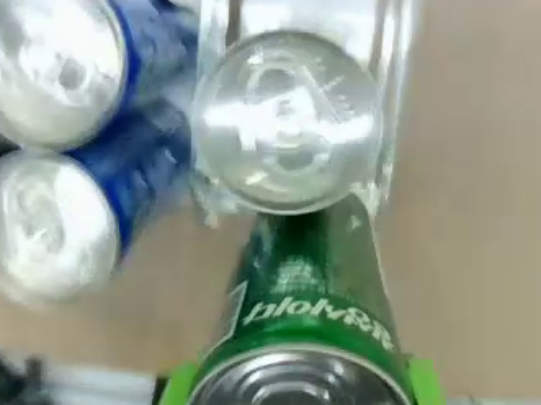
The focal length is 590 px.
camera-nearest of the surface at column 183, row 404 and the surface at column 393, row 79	the surface at column 183, row 404
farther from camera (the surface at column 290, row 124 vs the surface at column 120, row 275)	the surface at column 120, row 275
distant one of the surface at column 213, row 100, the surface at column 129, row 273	the surface at column 129, row 273
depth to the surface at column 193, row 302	34 centimetres
